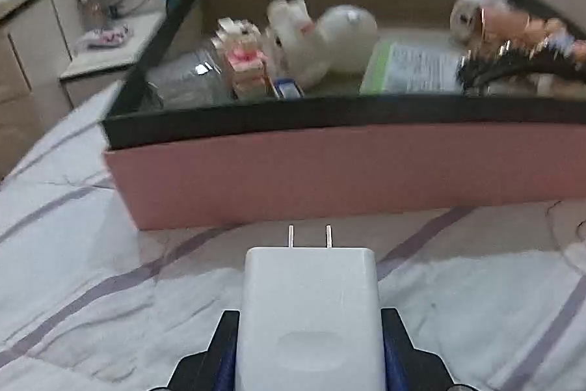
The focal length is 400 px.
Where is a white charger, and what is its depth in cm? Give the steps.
Position in the image: (309, 354)
Edge pixels: (239, 325), (381, 325)
Span in the image = 381 - 239 = 142 px
Physical span ≈ 3.6 cm
Distance from the camera = focal length × physical span / span in the image = 400 × 3.6 / 142 = 10.1 cm
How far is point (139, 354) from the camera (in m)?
0.127
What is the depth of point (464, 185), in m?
0.161
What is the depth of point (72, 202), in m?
0.178
